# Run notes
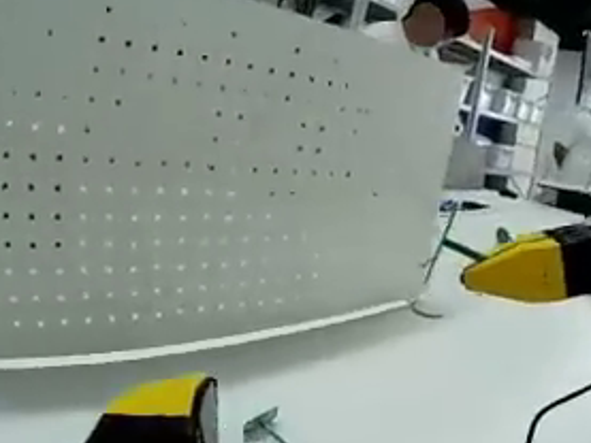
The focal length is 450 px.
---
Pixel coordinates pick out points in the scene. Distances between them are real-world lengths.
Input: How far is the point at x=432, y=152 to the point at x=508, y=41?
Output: About 466.1 centimetres.
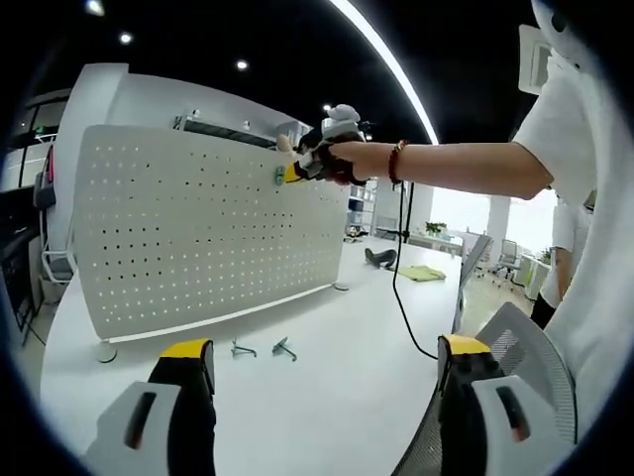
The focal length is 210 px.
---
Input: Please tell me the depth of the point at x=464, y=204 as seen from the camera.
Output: About 458.3 centimetres.
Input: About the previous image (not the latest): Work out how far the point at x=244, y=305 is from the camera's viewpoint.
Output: About 51.6 centimetres.
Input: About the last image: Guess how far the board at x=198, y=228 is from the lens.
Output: About 33.0 centimetres.
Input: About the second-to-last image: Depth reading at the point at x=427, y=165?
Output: About 62.3 centimetres.
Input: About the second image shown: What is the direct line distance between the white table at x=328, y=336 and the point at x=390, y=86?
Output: About 339.5 centimetres.
